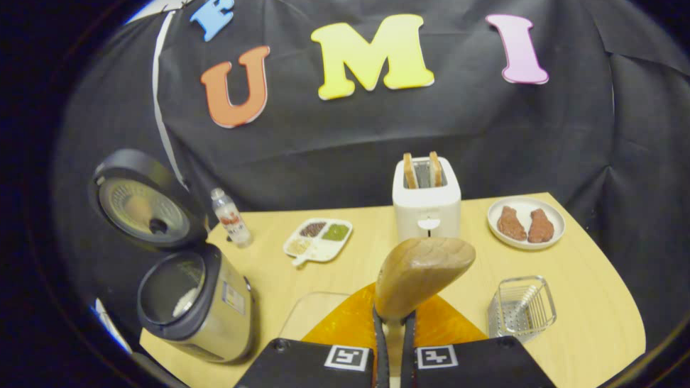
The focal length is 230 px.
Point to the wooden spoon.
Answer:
[422,275]

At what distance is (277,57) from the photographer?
60.4 cm

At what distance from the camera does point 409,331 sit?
3.14 inches

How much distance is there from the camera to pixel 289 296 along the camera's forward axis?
1.395 ft

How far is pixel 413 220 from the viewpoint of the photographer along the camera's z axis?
38.2 cm

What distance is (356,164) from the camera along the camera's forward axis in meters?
0.712

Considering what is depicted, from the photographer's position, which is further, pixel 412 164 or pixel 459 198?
pixel 412 164

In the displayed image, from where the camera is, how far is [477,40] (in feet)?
1.503

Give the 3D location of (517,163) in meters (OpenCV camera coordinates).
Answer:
(0.556, -0.118, 0.582)

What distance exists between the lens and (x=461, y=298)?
1.044 feet

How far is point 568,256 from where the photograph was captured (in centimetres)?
28.1

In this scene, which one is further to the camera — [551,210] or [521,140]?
[521,140]

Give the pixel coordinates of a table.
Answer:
(593, 318)

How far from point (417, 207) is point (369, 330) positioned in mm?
309

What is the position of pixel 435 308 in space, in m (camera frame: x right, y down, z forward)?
(0.044, 0.069, 0.098)

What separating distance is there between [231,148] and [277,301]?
0.626 m

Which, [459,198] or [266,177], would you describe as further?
[266,177]

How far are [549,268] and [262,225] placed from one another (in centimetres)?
79.2

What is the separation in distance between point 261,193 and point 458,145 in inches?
27.89
